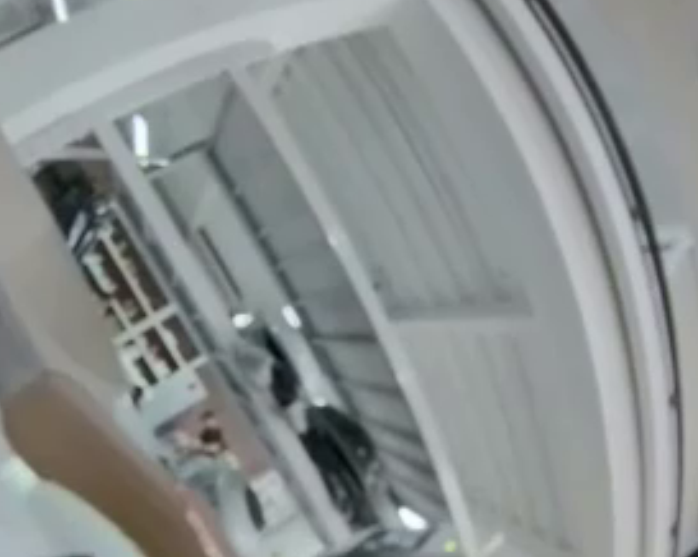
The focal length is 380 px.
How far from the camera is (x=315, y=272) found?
1.343 metres

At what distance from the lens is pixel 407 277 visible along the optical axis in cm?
268.6

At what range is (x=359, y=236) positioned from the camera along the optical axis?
2.881m

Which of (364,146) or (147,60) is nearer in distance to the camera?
(147,60)

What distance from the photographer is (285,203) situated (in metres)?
1.259

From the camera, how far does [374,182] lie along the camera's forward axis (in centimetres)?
249.7

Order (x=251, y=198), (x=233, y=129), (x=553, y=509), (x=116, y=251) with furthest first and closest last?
1. (x=116, y=251)
2. (x=553, y=509)
3. (x=251, y=198)
4. (x=233, y=129)

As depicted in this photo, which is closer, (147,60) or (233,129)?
(147,60)

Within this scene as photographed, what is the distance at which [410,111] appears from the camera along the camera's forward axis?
2.035 meters

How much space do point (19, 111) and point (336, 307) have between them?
3.631 feet

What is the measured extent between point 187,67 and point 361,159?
1564 millimetres

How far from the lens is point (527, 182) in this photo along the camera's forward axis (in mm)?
1482

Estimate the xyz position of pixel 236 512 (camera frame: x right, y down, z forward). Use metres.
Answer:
(-0.312, 0.717, 1.003)

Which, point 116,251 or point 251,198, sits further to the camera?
point 116,251

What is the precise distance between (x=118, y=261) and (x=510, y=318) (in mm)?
4916

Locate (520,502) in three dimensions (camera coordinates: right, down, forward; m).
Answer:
(1.394, 1.580, 2.659)

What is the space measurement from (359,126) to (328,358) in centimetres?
142.4

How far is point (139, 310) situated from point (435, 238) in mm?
4240

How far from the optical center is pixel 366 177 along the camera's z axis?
2.536m

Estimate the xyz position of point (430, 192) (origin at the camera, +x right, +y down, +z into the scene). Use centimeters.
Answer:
(44.6, -46.3, 221.0)

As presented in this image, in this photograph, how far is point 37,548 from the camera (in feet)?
0.742

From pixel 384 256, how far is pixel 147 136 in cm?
382.8

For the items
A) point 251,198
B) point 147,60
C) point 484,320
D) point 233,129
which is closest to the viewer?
point 147,60
